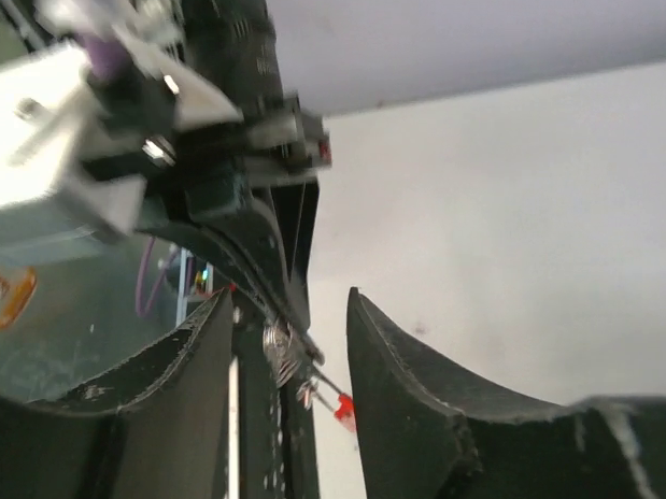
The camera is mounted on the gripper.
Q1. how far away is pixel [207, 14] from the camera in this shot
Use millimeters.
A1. 163 millimetres

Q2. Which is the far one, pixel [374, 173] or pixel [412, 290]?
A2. Pixel [374, 173]

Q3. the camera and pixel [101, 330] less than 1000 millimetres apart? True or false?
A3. True

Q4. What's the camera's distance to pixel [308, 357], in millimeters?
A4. 250 millimetres

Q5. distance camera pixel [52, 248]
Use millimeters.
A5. 106 millimetres

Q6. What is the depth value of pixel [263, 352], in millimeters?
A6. 549 millimetres

